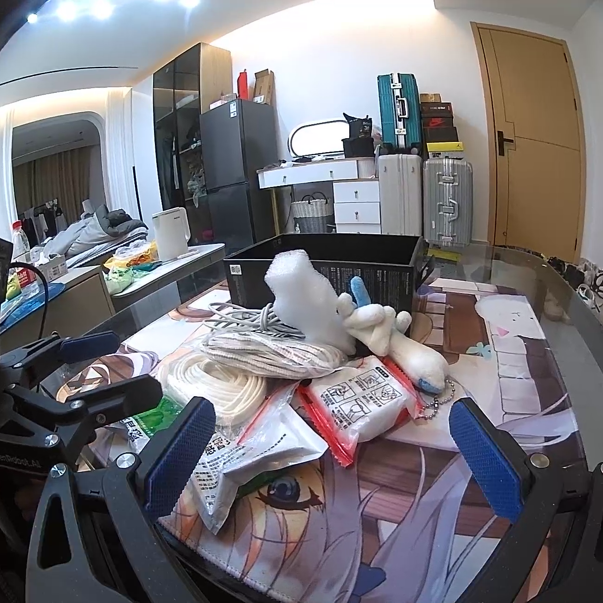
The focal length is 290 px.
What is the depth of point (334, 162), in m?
1.80
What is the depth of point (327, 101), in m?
1.89
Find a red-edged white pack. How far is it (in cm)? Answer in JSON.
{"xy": [351, 405], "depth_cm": 14.7}
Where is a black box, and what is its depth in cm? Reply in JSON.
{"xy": [387, 287], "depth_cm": 20.5}
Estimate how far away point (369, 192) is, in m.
1.83
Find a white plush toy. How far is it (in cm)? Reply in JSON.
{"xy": [377, 325], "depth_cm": 18.5}
